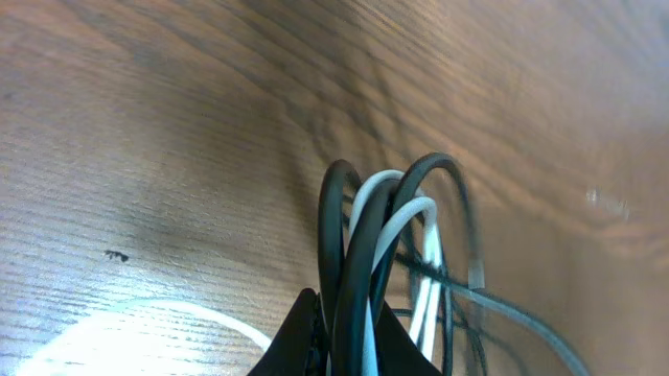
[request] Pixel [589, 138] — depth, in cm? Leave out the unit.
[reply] 32.6
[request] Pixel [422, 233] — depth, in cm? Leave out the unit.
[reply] 23.8
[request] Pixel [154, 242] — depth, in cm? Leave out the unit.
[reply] 17.1
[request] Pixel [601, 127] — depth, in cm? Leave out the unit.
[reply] 33.5
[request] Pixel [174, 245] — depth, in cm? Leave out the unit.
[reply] 17.4
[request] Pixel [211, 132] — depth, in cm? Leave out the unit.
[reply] 18.1
